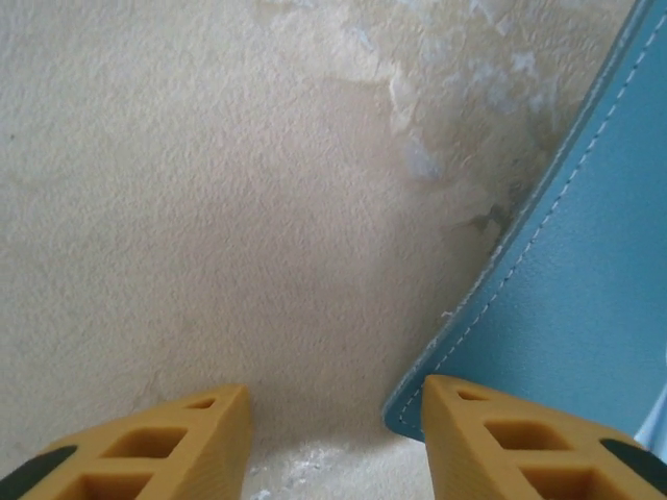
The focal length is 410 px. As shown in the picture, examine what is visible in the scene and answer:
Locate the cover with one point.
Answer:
(594,281)

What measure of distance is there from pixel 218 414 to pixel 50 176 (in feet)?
0.19

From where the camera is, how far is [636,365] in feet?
0.31

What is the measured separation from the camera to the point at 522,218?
3.21 inches

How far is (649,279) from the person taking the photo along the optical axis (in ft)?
0.29

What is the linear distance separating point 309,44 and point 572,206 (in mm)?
65

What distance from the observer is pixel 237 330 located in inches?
3.64

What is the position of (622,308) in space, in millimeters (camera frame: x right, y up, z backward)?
(65, -14, -89)

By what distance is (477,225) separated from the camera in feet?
0.33

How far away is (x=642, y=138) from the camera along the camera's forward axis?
7.7 cm

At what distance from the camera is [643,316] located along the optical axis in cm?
9.1

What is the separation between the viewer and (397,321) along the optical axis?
98mm

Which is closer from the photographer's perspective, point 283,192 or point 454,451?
point 454,451

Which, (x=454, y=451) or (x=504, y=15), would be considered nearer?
(x=454, y=451)

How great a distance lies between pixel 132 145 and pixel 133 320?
0.124 feet

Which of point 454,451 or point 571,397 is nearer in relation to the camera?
point 454,451

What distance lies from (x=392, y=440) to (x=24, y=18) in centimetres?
12.3

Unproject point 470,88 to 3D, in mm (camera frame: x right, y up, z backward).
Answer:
(33, 38, -95)
